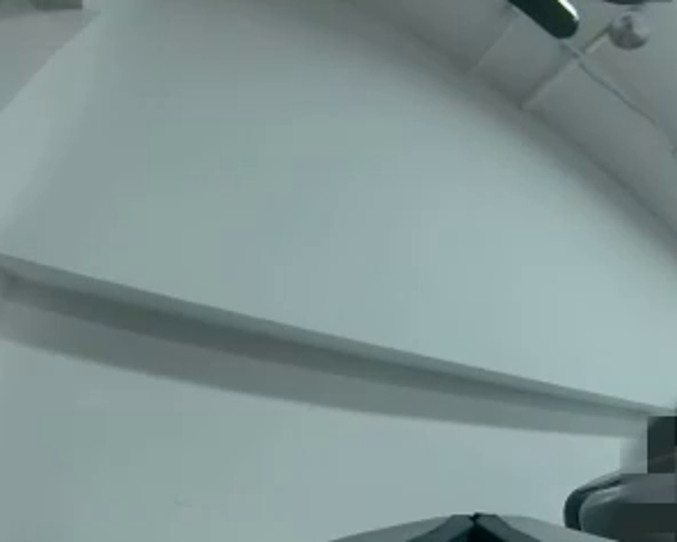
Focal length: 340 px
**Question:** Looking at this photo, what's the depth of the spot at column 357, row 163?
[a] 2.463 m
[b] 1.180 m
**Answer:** b

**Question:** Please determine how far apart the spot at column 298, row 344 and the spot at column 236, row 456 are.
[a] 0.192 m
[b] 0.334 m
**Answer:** b

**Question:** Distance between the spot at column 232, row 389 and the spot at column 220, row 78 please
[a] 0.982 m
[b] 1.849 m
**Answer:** a

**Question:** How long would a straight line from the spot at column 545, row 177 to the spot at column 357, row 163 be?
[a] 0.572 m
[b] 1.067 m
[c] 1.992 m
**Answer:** b

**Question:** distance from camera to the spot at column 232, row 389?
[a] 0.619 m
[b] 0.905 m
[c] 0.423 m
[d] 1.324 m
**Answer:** b

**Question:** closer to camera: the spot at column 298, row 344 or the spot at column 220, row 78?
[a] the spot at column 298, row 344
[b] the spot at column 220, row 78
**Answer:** a

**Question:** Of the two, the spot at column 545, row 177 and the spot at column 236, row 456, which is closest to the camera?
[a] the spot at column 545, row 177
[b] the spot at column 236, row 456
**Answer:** b

